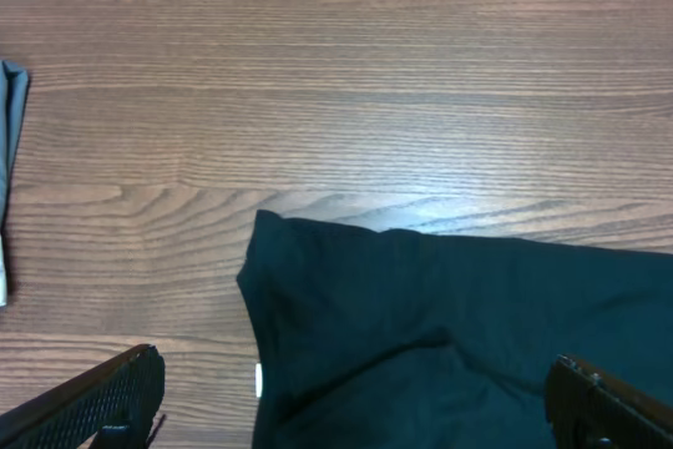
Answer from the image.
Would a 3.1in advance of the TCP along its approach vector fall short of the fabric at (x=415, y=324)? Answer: yes
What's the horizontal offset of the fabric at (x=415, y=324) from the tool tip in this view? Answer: right by 4.4cm
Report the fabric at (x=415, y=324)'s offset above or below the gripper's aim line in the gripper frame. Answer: down by 13.3cm
